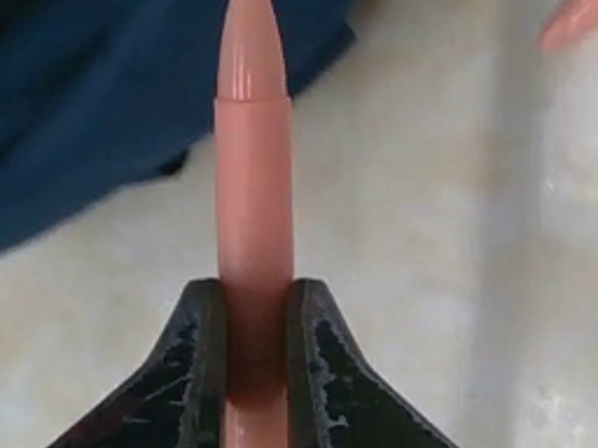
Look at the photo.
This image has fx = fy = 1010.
For my depth test, please say which of the spot at pixel x=323, y=89 and the spot at pixel x=330, y=411 is the farther object.
The spot at pixel x=323, y=89.

Camera distance of the spot at pixel x=529, y=297, in mm?
237 millimetres.

quick q: the spot at pixel x=344, y=110 under 100 millimetres from the cam? Yes or no?
No.

How far away does the spot at pixel x=248, y=110 sit from the point where this was shot, in mm?
128 millimetres.

